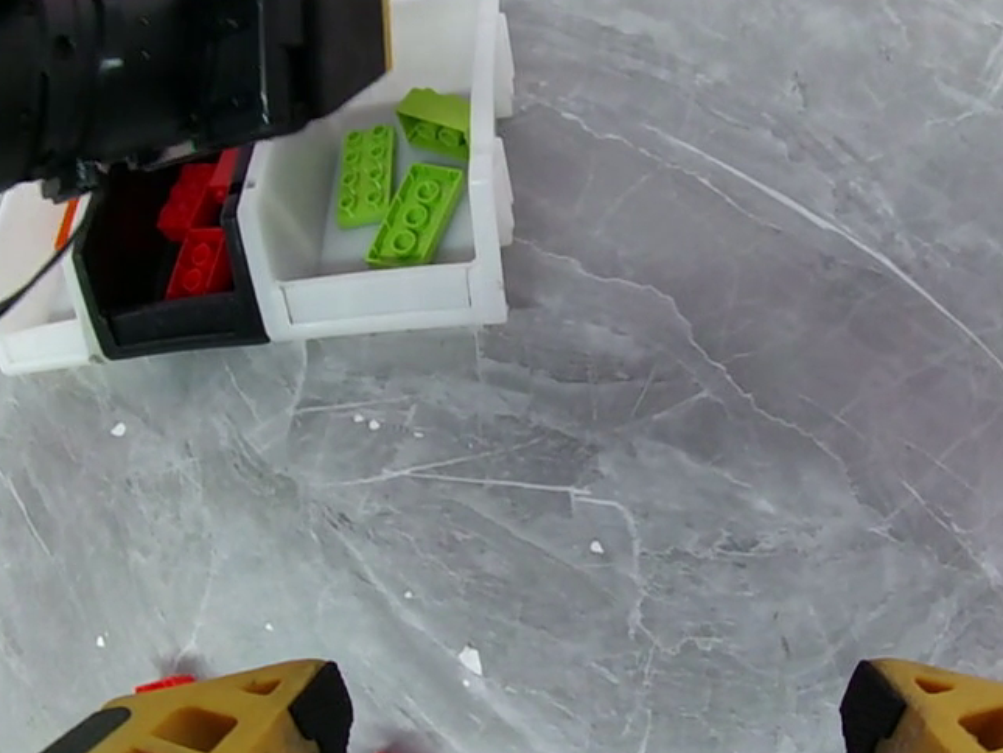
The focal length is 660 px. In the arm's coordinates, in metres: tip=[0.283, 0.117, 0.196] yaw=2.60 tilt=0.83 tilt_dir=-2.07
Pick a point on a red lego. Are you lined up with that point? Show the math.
Red lego: at (204, 271)
Spot straight below the gripper: (615, 642)
Offset right in the image ≈ -0.225 m
Offset up in the image ≈ 0.181 m
Image right, in the arm's axes = (cos(yaw), sin(yaw)) = (cos(2.60), sin(2.60)) = (-0.857, 0.516)
Image up, in the arm's axes = (-sin(yaw), cos(yaw)) = (-0.516, -0.857)
Move = offset right * image right + offset up * image up = -0.225 * (-0.857, 0.516) + 0.181 * (-0.516, -0.857) = (0.099, -0.271) m
Goal = tip + move = (0.283, 0.117) + (0.099, -0.271) = (0.382, -0.154) m
Distance to move = sqrt(0.099^2 + (-0.271)^2) = 0.289 m
Lined up (within 0.02 m)? 0.289 >= 0.02, so no
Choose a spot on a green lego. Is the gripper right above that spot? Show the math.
Green lego: at (428, 195)
Spot straight below the gripper: (615, 642)
Offset right in the image ≈ -0.094 m
Offset up in the image ≈ 0.221 m
Image right, in the arm's axes = (cos(yaw), sin(yaw)) = (cos(2.60), sin(2.60)) = (-0.857, 0.516)
Image up, in the arm's axes = (-sin(yaw), cos(yaw)) = (-0.516, -0.857)
Move = offset right * image right + offset up * image up = -0.094 * (-0.857, 0.516) + 0.221 * (-0.516, -0.857) = (-0.033, -0.238) m
Goal = tip + move = (0.283, 0.117) + (-0.033, -0.238) = (0.250, -0.121) m
Distance to move = sqrt((-0.033)^2 + (-0.238)^2) = 0.240 m
Lined up (within 0.02 m)? 0.240 >= 0.02, so no
